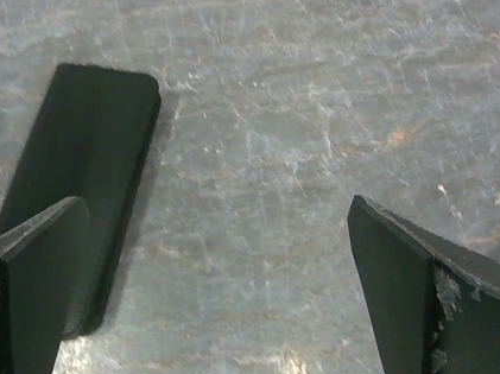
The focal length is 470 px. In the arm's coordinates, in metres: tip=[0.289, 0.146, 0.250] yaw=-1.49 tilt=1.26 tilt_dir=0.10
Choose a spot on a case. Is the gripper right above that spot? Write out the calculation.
Case: at (89, 165)
Spot straight below the gripper: (235, 283)
Error right in the image ≈ -0.120 m
Error up in the image ≈ 0.094 m
Image right, in the arm's axes = (cos(yaw), sin(yaw)) = (cos(-1.49), sin(-1.49)) = (0.081, -0.997)
Image up, in the arm's axes = (-sin(yaw), cos(yaw)) = (0.997, 0.081)
Move = error right · image right + error up · image up = -0.120 · (0.081, -0.997) + 0.094 · (0.997, 0.081) = (0.084, 0.127) m
New position = tip + move = (0.289, 0.146) + (0.084, 0.127) = (0.373, 0.273) m
Length of the move = √(0.084² + 0.127²) = 0.152 m
Lined up (within 0.02 m)? 0.152 ≥ 0.02, so no
